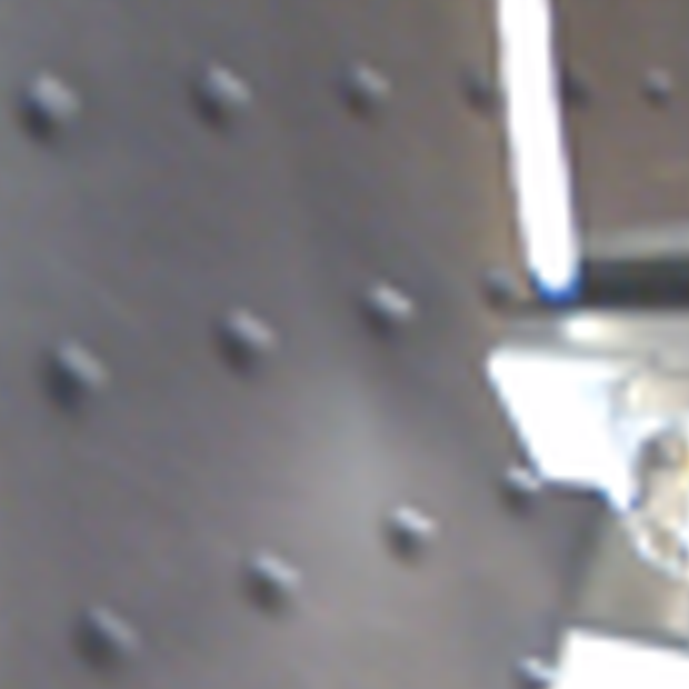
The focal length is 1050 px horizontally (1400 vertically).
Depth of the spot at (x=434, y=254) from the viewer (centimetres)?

approx. 16.3 cm

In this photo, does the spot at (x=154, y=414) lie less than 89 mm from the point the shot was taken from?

no

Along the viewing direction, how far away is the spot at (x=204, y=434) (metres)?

approx. 0.138 m

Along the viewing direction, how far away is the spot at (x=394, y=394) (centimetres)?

approx. 15.7 cm

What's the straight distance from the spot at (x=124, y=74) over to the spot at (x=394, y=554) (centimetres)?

approx. 6.6 cm

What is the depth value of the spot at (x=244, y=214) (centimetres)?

approx. 14.2 cm

